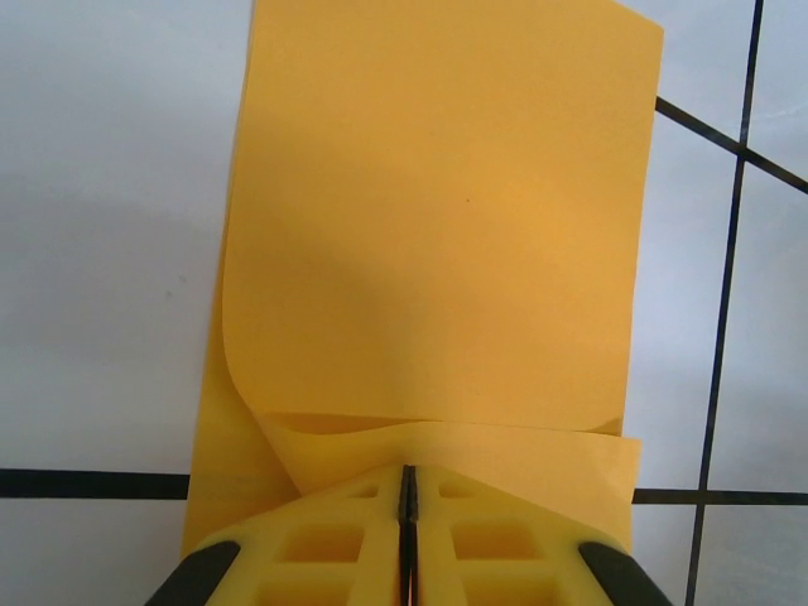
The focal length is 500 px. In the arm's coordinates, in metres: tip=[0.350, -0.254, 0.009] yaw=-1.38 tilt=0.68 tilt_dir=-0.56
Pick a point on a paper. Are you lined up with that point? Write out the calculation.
Paper: at (424, 291)
Spot straight below the gripper: (403, 484)
Gap right in the picture ≈ 0.004 m
Gap up in the picture ≈ 0.037 m
Picture right, in the arm's axes = (cos(yaw), sin(yaw)) = (cos(-1.38), sin(-1.38)) = (0.190, -0.982)
Picture up, in the arm's axes = (-sin(yaw), cos(yaw)) = (0.982, 0.190)
Move = gap right · picture right + gap up · picture up = 0.004 · (0.190, -0.982) + 0.037 · (0.982, 0.190) = (0.037, 0.003) m
New position = tip + move = (0.350, -0.254) + (0.037, 0.003) = (0.387, -0.251) m
Distance to move = √(0.037² + 0.003²) = 0.037 m
Lined up (within 0.02 m)? 0.037 ≥ 0.02, so no
